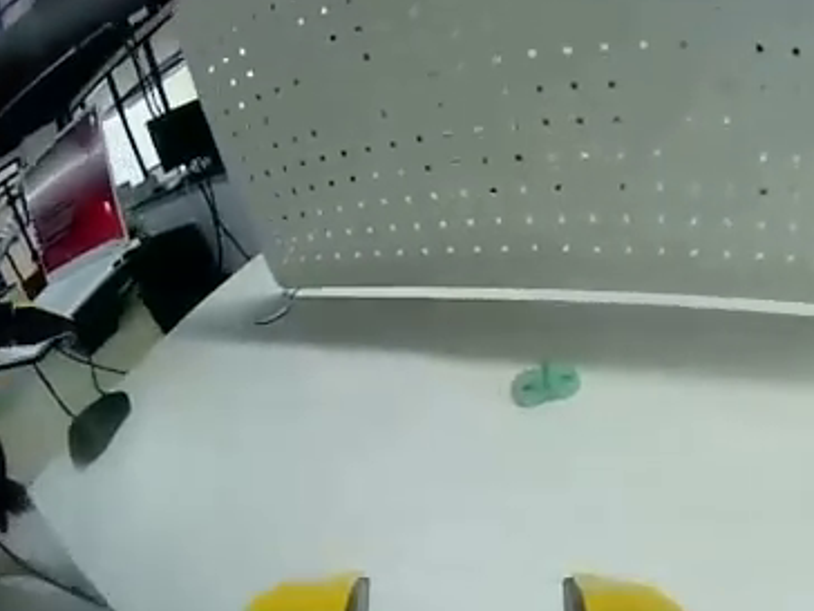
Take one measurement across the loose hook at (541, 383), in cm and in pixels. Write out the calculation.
Physical span ≈ 4.7 cm
Opposite edges: (510, 391), (577, 375)
Apparent span = √((577 − 510)² + (391 − 375)²) = 69 px
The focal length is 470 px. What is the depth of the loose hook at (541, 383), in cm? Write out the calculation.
Depth = focal length × physical span ÷ apparent span = 470 × 4.7 ÷ 69 = 32.0 cm
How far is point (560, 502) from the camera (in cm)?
24.7
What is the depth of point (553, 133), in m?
0.305
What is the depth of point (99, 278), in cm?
53.8
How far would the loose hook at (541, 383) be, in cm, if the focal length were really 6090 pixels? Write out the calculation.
Depth = focal length × physical span ÷ apparent span = 6090 × 4.7 ÷ 69 = 414.8 cm
